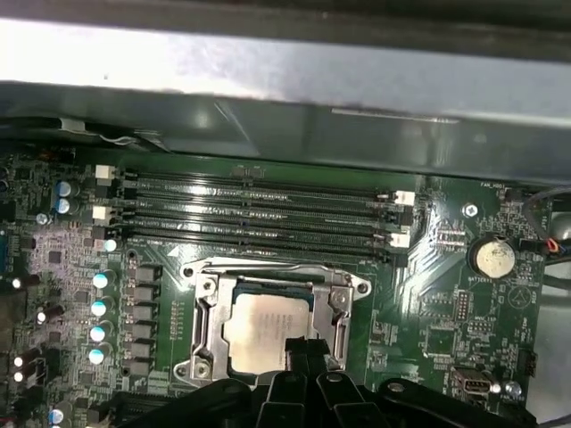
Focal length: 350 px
The spot at <267, 171>: less than 0.43 meters from camera? Yes or no?
Answer: yes
What distance separates the cpu from the camera?
Answer: 0.188 meters
Of the spot at <330, 365> and the spot at <418, 133>, which is a longer way from the camera?
Answer: the spot at <330, 365>
